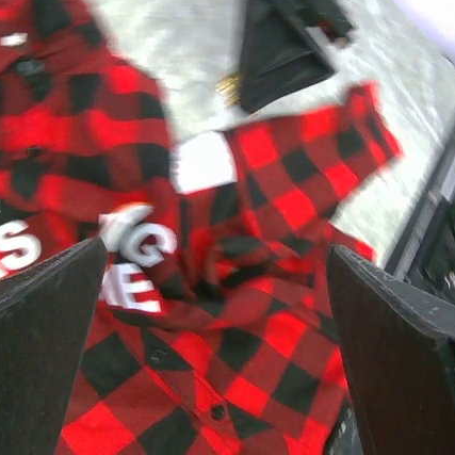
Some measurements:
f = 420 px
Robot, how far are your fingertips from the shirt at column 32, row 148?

around 9.5 inches

